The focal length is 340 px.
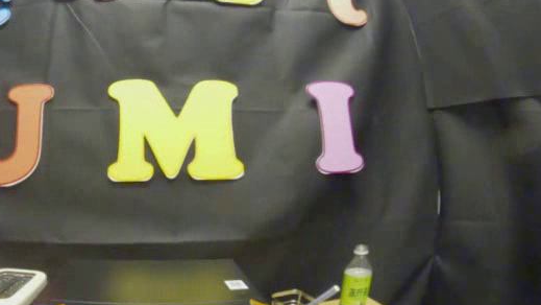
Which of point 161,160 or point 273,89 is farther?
point 273,89

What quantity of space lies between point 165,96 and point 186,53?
16.0 cm

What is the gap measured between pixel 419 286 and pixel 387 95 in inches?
28.73

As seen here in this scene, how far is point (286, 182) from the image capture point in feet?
2.90

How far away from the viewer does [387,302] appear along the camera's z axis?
3.162 ft

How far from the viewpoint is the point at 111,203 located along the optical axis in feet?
2.37

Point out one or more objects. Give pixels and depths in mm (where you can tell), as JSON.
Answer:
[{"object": "small clear container", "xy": [297, 303]}, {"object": "green bottle", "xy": [354, 290], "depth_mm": 618}]

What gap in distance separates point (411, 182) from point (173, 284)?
831 millimetres

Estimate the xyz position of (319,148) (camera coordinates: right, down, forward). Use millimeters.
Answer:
(138, -13, 930)

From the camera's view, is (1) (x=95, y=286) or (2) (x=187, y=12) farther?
(2) (x=187, y=12)

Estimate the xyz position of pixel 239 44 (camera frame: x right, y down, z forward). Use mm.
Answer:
(-72, -359, 935)

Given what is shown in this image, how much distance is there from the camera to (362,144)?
0.99 metres

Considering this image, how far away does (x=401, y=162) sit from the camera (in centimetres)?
102.1

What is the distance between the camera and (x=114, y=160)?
0.75 m

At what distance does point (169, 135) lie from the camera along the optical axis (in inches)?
32.00

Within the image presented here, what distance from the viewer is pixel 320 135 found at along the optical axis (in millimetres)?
938

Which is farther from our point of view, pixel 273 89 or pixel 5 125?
pixel 273 89

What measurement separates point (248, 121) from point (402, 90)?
56.7 cm
